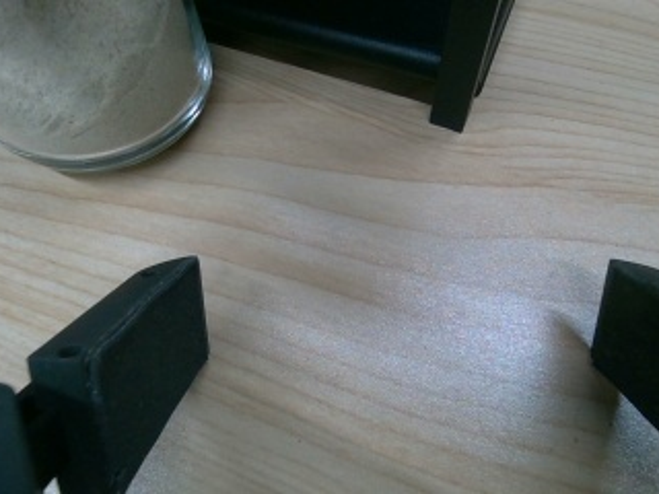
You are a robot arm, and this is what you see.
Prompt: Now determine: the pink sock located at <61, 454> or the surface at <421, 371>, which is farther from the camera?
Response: Not in view.

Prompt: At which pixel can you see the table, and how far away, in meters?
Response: <419, 206>, 0.155 metres

